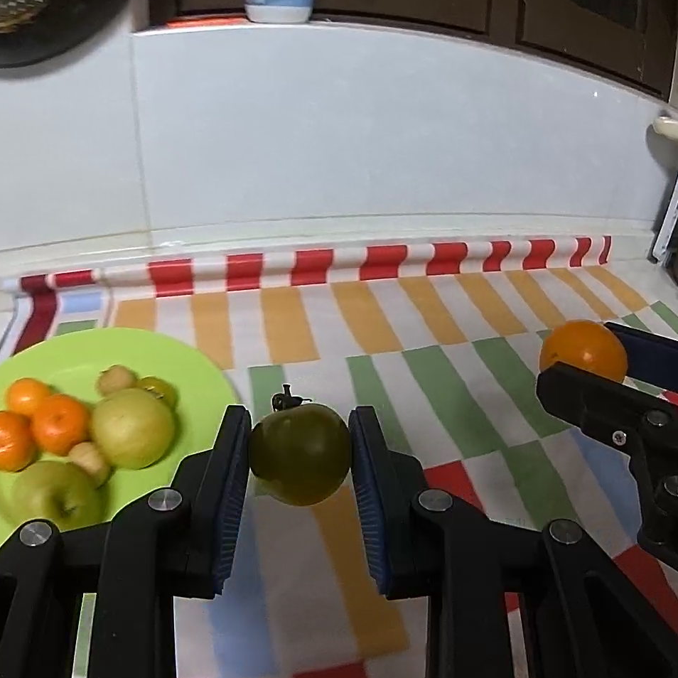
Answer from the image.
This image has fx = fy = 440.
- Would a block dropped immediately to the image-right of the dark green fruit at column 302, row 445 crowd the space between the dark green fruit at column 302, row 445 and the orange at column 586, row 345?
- Yes.
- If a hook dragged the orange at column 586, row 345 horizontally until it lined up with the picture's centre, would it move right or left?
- Left.
